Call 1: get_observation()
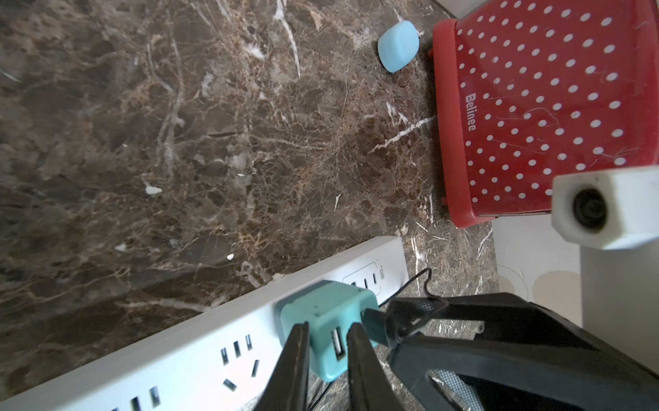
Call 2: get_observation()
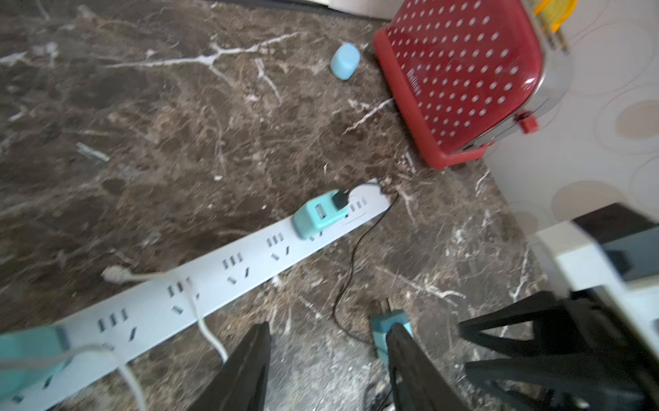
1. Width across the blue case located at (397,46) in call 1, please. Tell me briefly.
Measured across, the blue case located at (397,46) in call 1 comes to 5.6 centimetres.
